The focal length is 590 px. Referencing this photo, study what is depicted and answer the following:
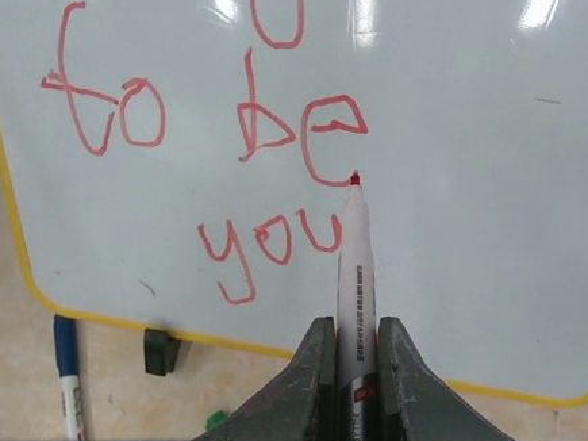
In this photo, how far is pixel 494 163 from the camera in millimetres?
263

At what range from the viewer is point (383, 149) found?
27.6 centimetres

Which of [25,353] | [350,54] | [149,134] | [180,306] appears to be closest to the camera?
[350,54]

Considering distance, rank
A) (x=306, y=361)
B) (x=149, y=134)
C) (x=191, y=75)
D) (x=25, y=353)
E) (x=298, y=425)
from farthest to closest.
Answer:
(x=25, y=353) > (x=149, y=134) > (x=191, y=75) > (x=306, y=361) > (x=298, y=425)

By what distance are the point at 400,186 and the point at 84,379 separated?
243 mm

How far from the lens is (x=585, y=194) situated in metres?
0.256

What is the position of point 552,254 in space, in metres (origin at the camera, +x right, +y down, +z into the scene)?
(0.128, 0.017, 0.274)

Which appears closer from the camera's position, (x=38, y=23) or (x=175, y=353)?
(x=38, y=23)

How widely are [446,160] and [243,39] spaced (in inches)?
4.22

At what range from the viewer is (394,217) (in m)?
0.290

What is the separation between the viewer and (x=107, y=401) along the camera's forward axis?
1.251 ft

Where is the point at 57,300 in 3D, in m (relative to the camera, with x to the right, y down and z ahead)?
(-0.144, 0.050, 0.381)

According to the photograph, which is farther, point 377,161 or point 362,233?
point 377,161

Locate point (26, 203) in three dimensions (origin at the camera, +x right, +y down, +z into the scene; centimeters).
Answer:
(-14.8, -0.9, 35.1)

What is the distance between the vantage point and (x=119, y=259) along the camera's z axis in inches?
13.85

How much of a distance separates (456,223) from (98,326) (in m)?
0.247

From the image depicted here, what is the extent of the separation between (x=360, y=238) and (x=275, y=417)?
0.300 feet

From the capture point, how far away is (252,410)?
85 mm

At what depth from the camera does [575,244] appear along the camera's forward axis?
26.8cm

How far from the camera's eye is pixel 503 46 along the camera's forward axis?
24.0 centimetres

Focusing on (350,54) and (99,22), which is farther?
(99,22)

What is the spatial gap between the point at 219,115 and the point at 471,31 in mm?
124

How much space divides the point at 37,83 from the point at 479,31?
21.7cm
